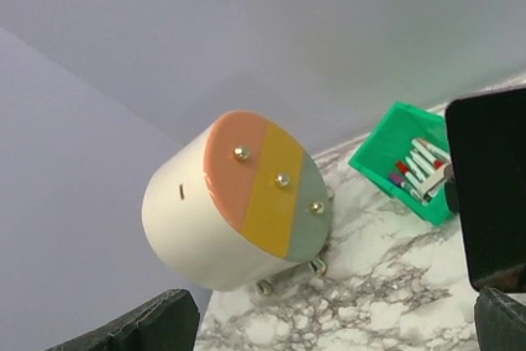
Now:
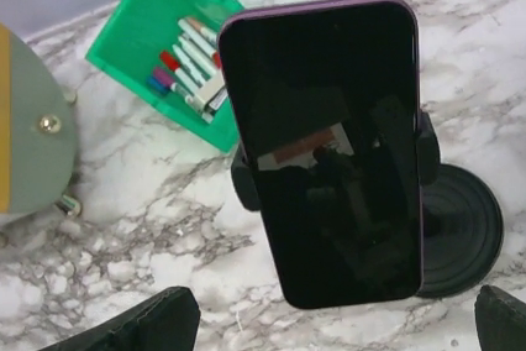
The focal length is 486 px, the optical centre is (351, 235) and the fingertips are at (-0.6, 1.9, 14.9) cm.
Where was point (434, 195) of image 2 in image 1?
out of view
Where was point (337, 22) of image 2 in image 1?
[509, 101]
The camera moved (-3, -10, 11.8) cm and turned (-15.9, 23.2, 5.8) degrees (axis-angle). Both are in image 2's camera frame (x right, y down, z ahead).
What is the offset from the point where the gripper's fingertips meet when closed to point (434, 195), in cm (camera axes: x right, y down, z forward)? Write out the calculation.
Match in image 1: out of view, so can't triangulate
Depth ~ 38.9 cm
Right of the camera = (x - centre x) * depth / focal length = (434 - 351) * 38.9 / 486 = 6.6 cm
Down from the camera = (y - centre y) * depth / focal length = (195 - 235) * 38.9 / 486 = -3.2 cm
From the fingertips = (right, down, depth) - fingertips = (6.6, -3.2, 38.9) - (-0.6, 1.9, 14.9) = (7.2, -5.1, 24.0) cm
Is that point where the fingertips would close? no
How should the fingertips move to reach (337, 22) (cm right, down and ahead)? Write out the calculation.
Match in image 1: (509, 101)
Lens distortion: small
With the camera's turn undone = (509, 101) rotated by (15.9, -23.2, -5.8) degrees = (290, -59)
Shift in y = -59 - 22 = -81 px
Pixels from centre = -59 - 235 = -294 px
Depth = (focal length * move down - pixels from centre * move ahead) / shift = (486 * (-10) - (-294) * 11.8) / (-81) = (-4860 - (-3469.2)) / (-81) = -1390.8 / (-81) = 17.2 cm
Right of the camera = (x - centre x) * depth / focal length = (337 - 351) * 17.2 / 486 = -0.5 cm
Down from the camera = (y - centre y) * depth / focal length = (22 - 235) * 17.2 / 486 = -7.5 cm
From the fingertips = (right, down, depth) - fingertips = (-0.5, -7.5, 17.2) - (-0.6, 1.9, 14.9) = (0.1, -9.4, 2.3) cm
Is that point where the fingertips would close? no
